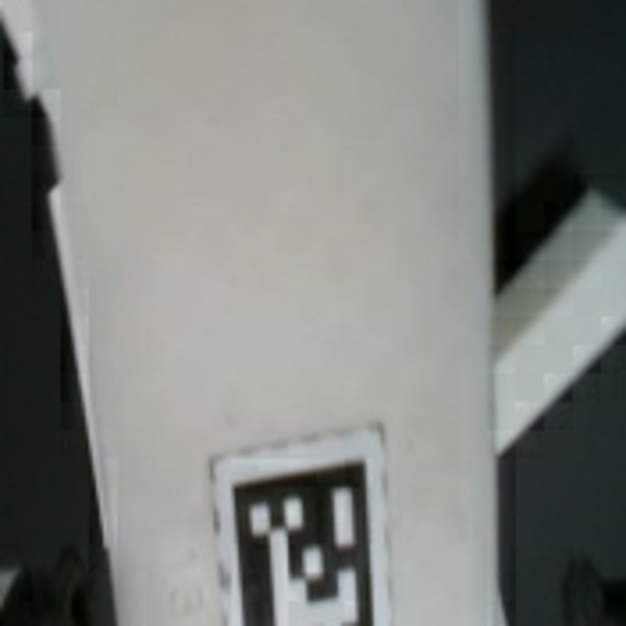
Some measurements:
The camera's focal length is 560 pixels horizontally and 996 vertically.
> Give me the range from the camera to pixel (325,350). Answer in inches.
Looks like 3.1 in.
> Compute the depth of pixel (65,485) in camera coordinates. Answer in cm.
I'd estimate 25.5 cm.
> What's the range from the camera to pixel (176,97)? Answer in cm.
About 7.3 cm from the camera.
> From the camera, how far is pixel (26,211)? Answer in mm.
It's about 235 mm away.
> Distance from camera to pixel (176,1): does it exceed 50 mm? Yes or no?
Yes.
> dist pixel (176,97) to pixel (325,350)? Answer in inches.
Roughly 1.1 in in a straight line.
